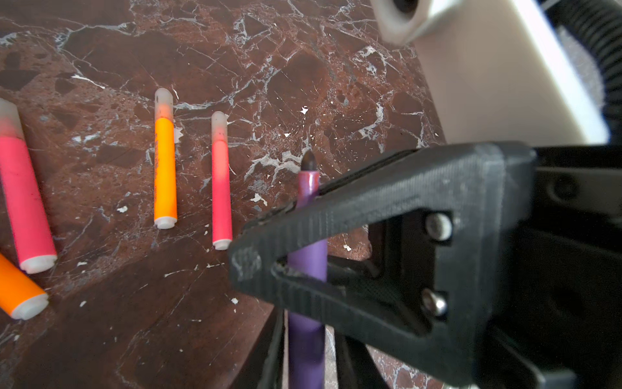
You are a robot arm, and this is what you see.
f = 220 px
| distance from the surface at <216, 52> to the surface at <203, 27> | 5 cm |
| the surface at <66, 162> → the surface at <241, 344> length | 20 cm |
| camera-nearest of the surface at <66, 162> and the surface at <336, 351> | the surface at <336, 351> |
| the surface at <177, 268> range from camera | 17 cm |
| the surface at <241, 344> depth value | 17 cm |
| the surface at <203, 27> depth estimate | 29 cm |
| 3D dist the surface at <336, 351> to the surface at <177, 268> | 14 cm |
